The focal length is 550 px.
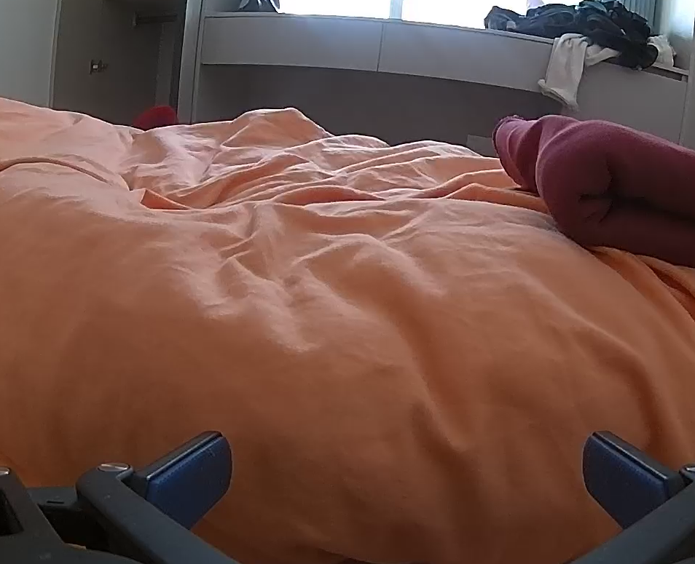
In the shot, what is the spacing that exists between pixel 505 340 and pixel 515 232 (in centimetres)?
9.2

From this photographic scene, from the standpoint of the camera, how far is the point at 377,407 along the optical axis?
0.177m

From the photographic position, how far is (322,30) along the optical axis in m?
1.826

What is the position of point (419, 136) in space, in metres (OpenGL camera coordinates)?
(0.310, 0.652, -2.375)

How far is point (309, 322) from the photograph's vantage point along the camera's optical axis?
7.85 inches

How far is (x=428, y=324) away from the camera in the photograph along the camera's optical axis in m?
0.205

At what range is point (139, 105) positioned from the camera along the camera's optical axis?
236.7 cm

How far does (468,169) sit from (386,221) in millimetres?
400

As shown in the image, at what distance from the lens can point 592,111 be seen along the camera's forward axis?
5.644ft

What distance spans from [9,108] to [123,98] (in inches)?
64.01

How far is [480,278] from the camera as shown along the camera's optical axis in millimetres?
227

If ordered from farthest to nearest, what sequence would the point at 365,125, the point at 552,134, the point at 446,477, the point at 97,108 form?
the point at 365,125
the point at 97,108
the point at 552,134
the point at 446,477

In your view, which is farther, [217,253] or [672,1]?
[672,1]

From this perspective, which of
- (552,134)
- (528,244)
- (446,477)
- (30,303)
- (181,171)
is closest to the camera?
(446,477)

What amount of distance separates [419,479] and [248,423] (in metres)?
0.058

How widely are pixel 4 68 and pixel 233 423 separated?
1.965 meters

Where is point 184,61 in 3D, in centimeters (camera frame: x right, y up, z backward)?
(-59.1, 78.0, -177.7)

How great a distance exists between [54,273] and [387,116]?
7.518 feet

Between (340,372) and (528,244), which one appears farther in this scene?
(528,244)

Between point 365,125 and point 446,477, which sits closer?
point 446,477

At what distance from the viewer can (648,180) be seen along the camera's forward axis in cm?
25.9

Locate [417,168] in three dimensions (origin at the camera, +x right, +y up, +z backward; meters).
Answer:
(0.079, 0.133, -0.626)

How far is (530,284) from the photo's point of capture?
22.6 centimetres
